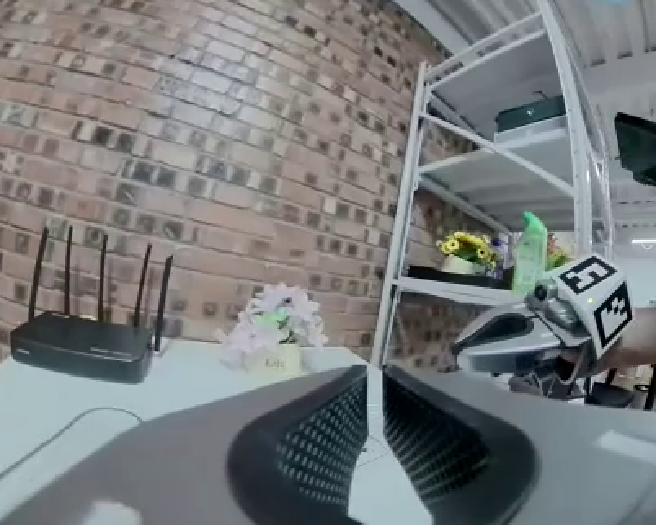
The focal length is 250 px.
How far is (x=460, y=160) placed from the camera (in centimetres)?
68.5

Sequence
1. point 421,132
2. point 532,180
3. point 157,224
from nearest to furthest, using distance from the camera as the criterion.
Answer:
1. point 157,224
2. point 532,180
3. point 421,132

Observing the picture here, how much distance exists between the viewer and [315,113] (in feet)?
2.391

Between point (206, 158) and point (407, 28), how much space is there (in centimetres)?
116.3

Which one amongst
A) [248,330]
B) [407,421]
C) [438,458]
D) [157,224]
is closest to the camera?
[438,458]

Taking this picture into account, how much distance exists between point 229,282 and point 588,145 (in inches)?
39.71

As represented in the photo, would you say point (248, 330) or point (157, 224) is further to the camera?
point (157, 224)

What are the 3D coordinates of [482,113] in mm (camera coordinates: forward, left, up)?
(906, -720, 719)

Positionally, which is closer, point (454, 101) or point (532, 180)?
point (532, 180)

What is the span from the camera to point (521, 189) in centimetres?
74.5

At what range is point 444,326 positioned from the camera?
1067mm

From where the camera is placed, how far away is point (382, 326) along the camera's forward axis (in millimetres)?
822

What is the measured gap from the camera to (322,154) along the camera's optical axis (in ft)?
2.467

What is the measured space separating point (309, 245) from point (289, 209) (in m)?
0.123

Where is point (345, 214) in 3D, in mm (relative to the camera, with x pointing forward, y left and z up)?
(804, -55, 160)

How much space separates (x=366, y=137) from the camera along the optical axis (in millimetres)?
820

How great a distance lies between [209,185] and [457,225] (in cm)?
104.4

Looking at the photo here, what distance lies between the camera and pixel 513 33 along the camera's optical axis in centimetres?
49.2

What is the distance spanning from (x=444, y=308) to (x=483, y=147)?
0.739 metres

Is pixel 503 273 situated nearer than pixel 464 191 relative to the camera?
Yes

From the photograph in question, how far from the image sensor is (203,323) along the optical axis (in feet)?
2.078

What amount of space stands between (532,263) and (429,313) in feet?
1.838

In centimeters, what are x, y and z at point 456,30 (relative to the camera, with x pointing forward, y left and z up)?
(102.3, -75.1, 147.1)
